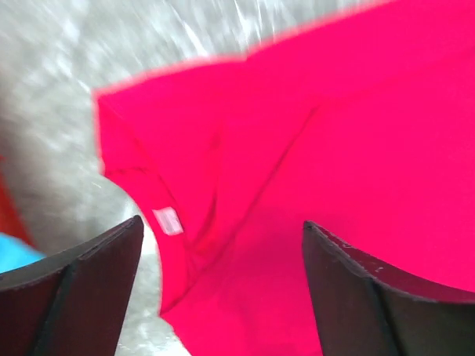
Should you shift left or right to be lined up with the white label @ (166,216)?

Left

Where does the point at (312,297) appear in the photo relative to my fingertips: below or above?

Below

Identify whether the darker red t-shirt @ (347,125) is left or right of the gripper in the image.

Right

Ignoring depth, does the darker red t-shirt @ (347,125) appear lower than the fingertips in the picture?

No

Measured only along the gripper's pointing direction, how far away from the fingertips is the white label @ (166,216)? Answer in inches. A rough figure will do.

4 in

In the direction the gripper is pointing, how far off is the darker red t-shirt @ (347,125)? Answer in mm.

188 mm

